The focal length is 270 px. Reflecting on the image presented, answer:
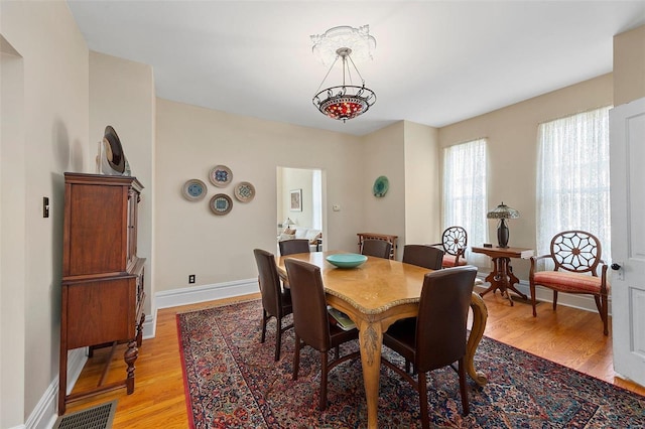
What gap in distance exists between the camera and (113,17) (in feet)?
6.92

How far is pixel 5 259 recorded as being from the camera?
1.32m

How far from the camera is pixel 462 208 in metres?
4.50

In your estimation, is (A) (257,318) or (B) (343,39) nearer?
(B) (343,39)

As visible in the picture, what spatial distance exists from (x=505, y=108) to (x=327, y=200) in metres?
3.09

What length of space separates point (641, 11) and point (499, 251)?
251 centimetres

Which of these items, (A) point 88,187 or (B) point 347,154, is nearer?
(A) point 88,187

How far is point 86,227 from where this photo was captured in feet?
5.75

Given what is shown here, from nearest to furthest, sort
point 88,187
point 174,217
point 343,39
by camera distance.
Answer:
1. point 88,187
2. point 343,39
3. point 174,217

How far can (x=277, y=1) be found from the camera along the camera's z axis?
193cm

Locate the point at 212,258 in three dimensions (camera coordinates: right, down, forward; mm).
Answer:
(-1604, 637, 3932)

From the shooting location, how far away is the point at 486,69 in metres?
2.90

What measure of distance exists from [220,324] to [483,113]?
15.4 feet

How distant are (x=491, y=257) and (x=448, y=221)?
1.06 meters

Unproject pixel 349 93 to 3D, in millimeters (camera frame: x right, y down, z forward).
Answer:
(343, -1561, 3479)

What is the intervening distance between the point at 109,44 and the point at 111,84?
0.36 m

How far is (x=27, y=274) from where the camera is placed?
143 centimetres

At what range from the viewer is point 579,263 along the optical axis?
3184 millimetres

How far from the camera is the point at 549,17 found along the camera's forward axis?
6.95ft

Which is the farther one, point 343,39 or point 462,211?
point 462,211

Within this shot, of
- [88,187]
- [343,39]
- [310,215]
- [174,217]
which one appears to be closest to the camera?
[88,187]

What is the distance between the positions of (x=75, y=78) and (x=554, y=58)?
173 inches

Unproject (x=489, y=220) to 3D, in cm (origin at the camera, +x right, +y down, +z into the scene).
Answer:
(257, 9, 417)
